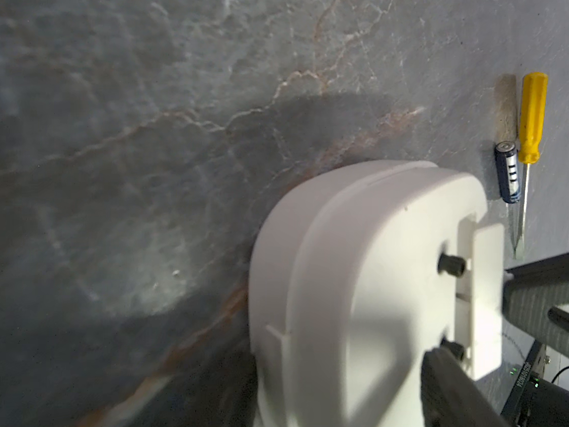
> Is the tiny dark blue cylindrical battery on the left or right of the gripper as seen in the photo?
right
> Is the fingertip distance to the yellow-handled screwdriver shorter than 16 cm?
no
> What is the projected distance from the fingertips to the tiny dark blue cylindrical battery along the approach direction, in centimetres?
around 15.8 cm
